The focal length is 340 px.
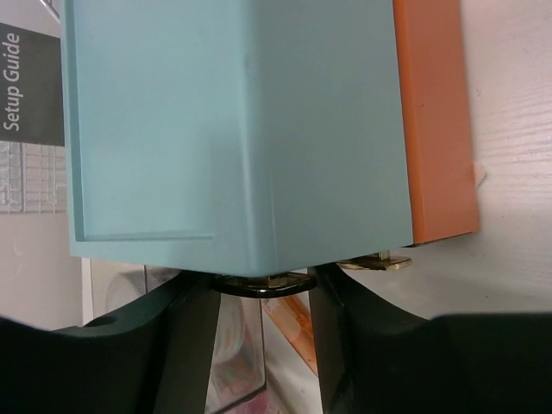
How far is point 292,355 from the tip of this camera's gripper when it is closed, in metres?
0.154

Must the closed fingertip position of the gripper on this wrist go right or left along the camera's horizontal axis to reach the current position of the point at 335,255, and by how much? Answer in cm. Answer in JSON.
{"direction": "right", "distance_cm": 1.9}

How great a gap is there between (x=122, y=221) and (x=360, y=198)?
0.089m

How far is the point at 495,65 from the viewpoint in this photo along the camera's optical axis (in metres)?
0.165

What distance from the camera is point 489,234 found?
16.8 centimetres

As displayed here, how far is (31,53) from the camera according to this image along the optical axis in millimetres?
257

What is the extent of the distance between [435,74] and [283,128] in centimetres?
9.8

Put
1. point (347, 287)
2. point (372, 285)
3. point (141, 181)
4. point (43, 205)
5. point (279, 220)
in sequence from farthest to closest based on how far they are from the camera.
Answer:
point (43, 205) > point (372, 285) > point (141, 181) > point (347, 287) > point (279, 220)

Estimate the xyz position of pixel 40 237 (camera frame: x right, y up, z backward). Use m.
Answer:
(-0.556, -0.066, -0.788)

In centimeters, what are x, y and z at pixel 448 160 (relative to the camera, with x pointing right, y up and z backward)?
(7.0, 2.0, -14.0)

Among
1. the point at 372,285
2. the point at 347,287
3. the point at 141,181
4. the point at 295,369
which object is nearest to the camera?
the point at 347,287

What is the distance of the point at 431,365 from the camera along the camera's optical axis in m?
0.030

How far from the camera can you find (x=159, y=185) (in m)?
0.103

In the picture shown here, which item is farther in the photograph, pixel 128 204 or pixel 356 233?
pixel 128 204

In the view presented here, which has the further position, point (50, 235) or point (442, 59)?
point (50, 235)

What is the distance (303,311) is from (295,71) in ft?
0.184

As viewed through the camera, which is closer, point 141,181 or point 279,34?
point 279,34

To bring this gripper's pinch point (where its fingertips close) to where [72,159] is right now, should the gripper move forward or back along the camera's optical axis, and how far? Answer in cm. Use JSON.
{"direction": "forward", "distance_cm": 2.9}

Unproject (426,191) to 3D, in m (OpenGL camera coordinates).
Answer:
(0.053, 0.007, -0.121)

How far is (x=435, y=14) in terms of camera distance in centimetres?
14.6

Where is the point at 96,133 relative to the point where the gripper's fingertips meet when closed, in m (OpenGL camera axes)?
(-0.078, 0.054, -0.006)

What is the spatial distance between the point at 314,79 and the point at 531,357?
7.1 cm

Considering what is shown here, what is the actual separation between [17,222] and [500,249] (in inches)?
35.97

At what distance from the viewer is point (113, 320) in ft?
0.241

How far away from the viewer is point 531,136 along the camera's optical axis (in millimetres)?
155

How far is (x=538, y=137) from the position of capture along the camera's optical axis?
153 millimetres
